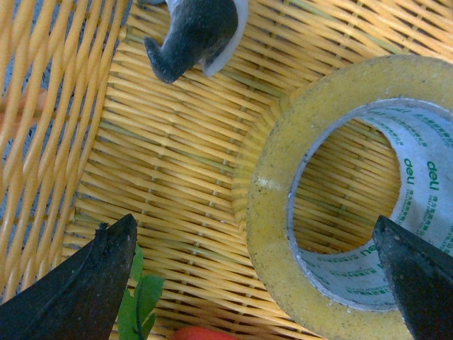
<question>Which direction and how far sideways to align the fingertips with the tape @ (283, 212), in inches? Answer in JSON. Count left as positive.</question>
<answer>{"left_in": -0.4}</answer>
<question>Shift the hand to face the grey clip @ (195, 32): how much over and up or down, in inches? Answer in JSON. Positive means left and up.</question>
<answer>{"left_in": 0.8, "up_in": 2.4}</answer>
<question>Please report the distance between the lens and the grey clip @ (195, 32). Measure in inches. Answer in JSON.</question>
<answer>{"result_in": 3.7}</answer>
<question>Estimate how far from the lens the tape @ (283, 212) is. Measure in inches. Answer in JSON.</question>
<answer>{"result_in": 3.9}</answer>
